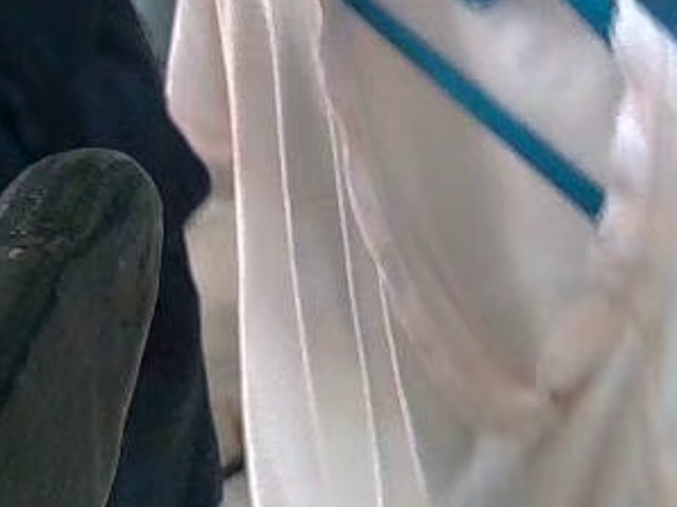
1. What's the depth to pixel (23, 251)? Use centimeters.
8cm
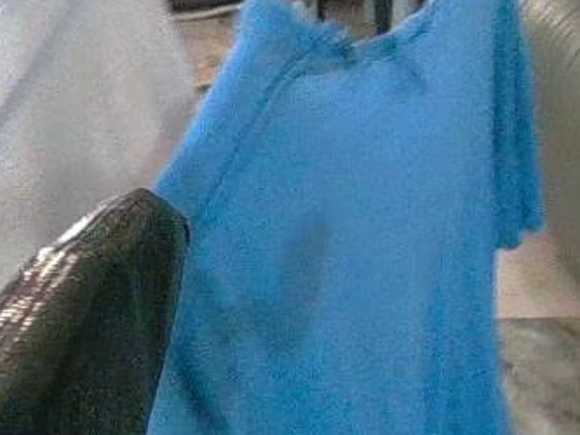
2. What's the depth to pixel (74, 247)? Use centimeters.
8cm
